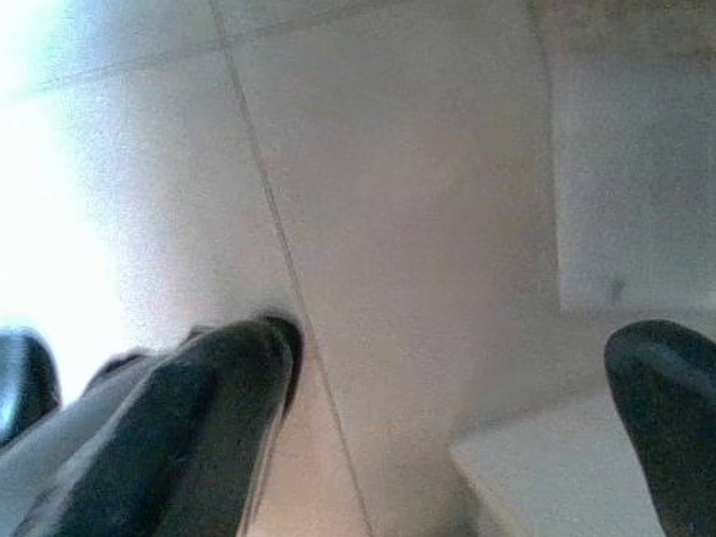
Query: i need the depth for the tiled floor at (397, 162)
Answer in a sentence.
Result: In camera coordinates, the tiled floor at (397, 162) has a depth of 63.4 centimeters.
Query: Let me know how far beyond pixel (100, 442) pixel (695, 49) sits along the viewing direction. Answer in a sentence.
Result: The camera's distance to pixel (695, 49) is greater than its distance to pixel (100, 442) by 58.4 centimeters.
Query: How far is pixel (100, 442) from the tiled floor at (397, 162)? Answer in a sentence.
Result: From pixel (100, 442) to the tiled floor at (397, 162) it is 58.8 centimeters.
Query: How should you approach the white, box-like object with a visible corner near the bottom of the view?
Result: Slowly, avoiding bumping its corner
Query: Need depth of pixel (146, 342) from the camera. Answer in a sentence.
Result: Along the camera's viewing axis, pixel (146, 342) is 62.4 centimeters out.
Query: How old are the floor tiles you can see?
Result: I can't tell the age of the tiles from this photo.
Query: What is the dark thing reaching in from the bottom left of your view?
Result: Probably part of your gripper
